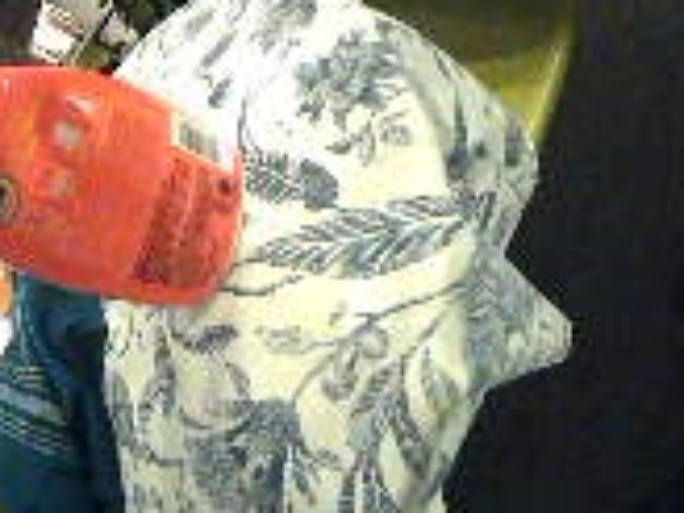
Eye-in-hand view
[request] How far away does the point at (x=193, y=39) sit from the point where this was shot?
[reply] I'd say 306 mm.
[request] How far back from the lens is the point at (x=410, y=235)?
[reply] That's 136 mm.
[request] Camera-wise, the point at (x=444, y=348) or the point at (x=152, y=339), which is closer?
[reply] The point at (x=444, y=348), it seems.
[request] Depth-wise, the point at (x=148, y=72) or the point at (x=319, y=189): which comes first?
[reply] Going with the point at (x=319, y=189).
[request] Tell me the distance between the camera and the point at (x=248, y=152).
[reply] It's about 199 mm away.
